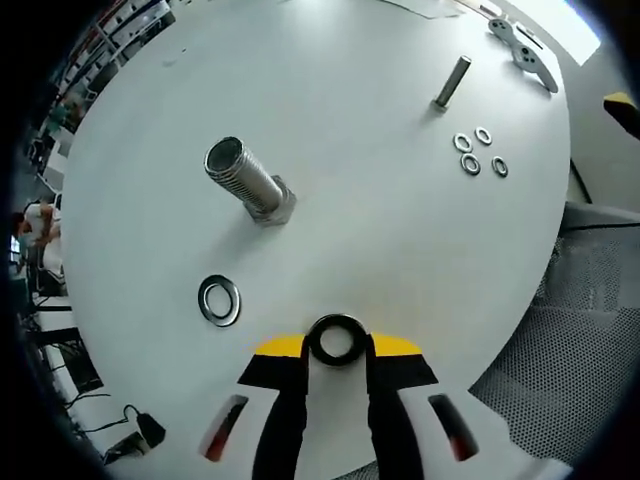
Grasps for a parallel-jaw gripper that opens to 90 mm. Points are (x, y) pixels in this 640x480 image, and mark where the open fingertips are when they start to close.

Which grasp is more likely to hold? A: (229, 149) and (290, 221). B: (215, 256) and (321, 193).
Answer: A

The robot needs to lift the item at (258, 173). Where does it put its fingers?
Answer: [[218, 220], [282, 149]]

